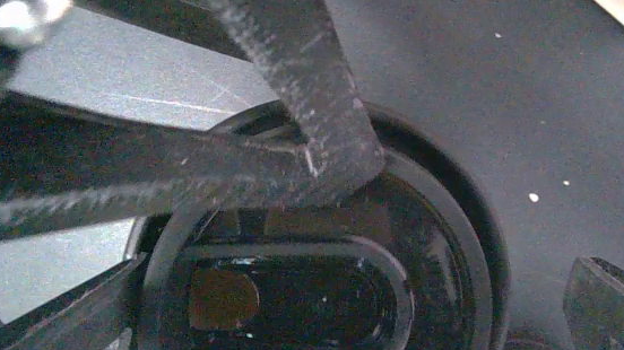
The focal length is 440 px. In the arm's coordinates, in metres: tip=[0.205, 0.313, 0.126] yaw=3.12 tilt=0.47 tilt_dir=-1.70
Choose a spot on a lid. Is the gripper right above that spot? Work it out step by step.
Lid: pixel (332, 297)
Spot straight below the gripper: (362, 281)
Offset right in the picture ≈ -0.006 m
Offset up in the picture ≈ -0.003 m
Picture right, in the arm's axes = (cos(yaw), sin(yaw)) = (cos(3.12), sin(3.12)) = (-1.000, 0.022)
Picture up, in the arm's axes = (-sin(yaw), cos(yaw)) = (-0.022, -1.000)
Move = offset right · picture right + offset up · picture up = -0.006 · (-1.000, 0.022) + (-0.003) · (-0.022, -1.000) = (0.006, 0.003) m
Target = tip + move = (0.205, 0.313) + (0.006, 0.003) = (0.211, 0.316) m
Distance to move = √(0.006² + 0.003²) = 0.007 m
Lined up (within 0.02 m)? 0.007 < 0.02, so yes
